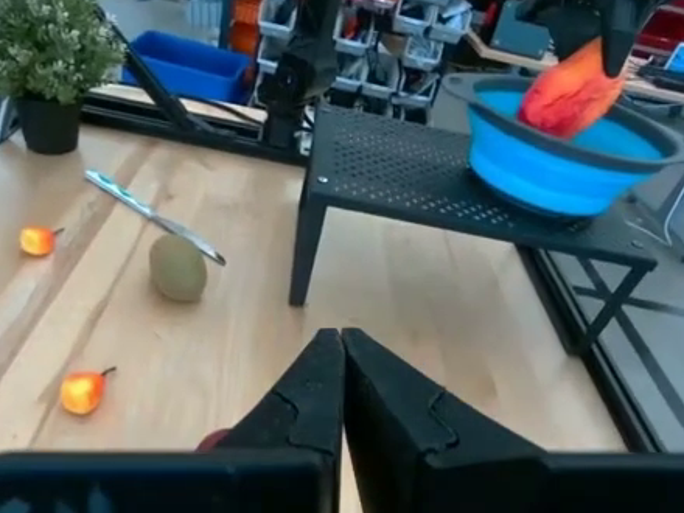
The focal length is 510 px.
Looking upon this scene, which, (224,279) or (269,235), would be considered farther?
(269,235)

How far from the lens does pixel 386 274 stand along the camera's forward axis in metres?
0.59

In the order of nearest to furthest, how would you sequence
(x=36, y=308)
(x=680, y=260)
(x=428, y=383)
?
(x=428, y=383) < (x=36, y=308) < (x=680, y=260)

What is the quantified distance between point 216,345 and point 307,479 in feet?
1.40

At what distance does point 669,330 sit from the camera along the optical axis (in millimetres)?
2236

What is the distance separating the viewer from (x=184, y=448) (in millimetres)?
358

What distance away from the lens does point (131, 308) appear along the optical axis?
44.8cm

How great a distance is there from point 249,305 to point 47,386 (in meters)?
0.19

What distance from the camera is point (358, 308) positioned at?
53.2 cm

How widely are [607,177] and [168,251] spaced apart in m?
0.39

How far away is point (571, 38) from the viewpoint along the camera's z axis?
48.3 cm

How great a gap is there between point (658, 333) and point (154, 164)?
87.49 inches

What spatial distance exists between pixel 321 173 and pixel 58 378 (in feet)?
0.92

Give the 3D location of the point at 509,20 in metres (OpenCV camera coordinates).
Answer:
(0.668, -0.953, 2.118)

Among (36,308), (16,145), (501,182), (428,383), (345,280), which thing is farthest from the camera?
(16,145)

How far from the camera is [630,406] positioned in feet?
1.62

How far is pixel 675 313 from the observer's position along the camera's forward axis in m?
2.35

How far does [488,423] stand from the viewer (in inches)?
2.63

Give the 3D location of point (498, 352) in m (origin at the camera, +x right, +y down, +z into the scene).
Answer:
(0.159, 0.099, 0.536)

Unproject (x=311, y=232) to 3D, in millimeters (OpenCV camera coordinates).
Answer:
(-29, -22, 453)

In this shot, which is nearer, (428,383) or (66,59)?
(428,383)

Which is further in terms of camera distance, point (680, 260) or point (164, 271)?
point (680, 260)

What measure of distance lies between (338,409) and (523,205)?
0.46 m
